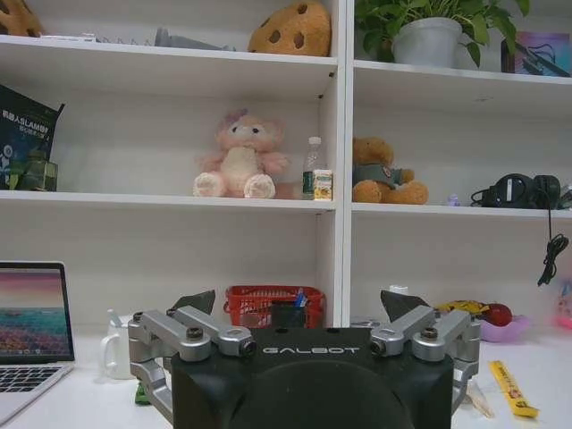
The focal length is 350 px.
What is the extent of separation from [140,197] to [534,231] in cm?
118.0

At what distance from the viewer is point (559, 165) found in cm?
113.0

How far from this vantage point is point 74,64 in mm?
849

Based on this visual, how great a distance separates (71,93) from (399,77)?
2.999ft

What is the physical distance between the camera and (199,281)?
1010 millimetres

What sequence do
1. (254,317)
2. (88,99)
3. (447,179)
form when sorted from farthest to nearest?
1. (447,179)
2. (88,99)
3. (254,317)

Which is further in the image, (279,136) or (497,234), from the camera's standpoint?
(497,234)

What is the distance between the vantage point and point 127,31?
1.02 metres

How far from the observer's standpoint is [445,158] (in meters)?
1.10

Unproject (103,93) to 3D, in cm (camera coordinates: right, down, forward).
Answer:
(-51.7, -36.0, 100.7)

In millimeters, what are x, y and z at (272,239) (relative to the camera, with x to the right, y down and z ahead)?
(-28, 64, 1036)

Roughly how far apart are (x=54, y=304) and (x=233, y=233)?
1.626ft

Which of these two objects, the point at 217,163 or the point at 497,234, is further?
the point at 497,234

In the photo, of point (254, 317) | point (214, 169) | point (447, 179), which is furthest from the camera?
point (447, 179)

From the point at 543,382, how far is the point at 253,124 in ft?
2.79

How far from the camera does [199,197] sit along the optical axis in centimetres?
78.4

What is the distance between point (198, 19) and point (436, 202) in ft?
3.00

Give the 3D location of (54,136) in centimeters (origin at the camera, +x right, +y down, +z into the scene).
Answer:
(-64.9, -23.3, 99.3)

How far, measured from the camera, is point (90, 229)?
990 millimetres

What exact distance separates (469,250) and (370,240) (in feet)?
1.06

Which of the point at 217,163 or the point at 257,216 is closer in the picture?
the point at 217,163

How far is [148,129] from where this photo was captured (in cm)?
101.6

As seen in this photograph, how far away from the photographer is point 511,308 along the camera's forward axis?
1095 mm
